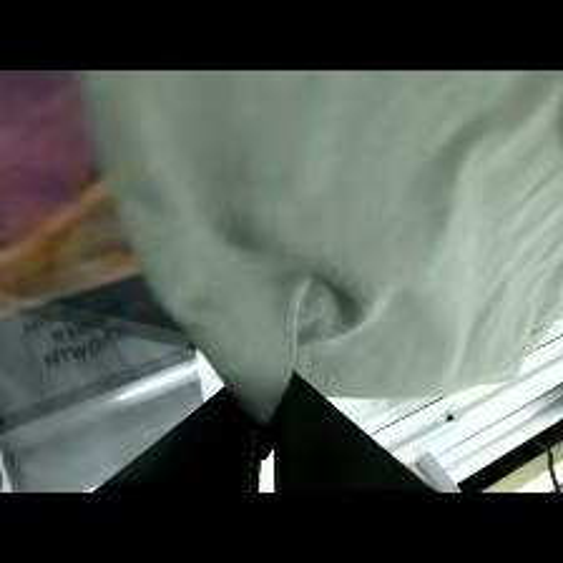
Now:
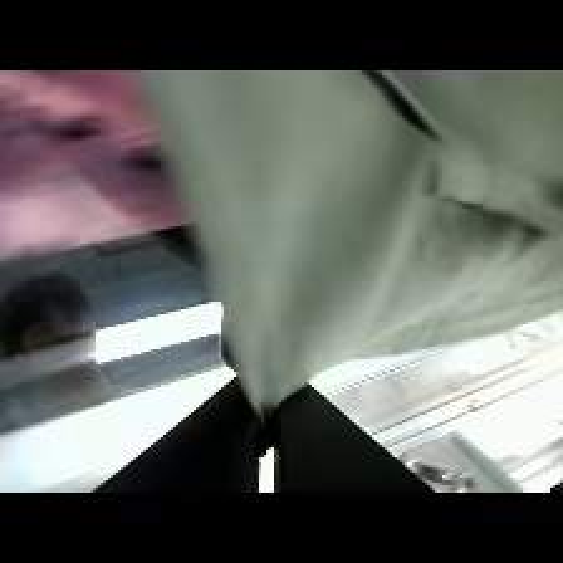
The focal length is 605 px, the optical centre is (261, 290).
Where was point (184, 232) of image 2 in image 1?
moved
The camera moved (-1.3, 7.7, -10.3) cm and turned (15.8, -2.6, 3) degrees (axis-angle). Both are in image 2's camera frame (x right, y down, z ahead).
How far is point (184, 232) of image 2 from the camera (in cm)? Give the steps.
In image 1: it moved, so can't triangulate
Estimated depth ~ 23.7 cm
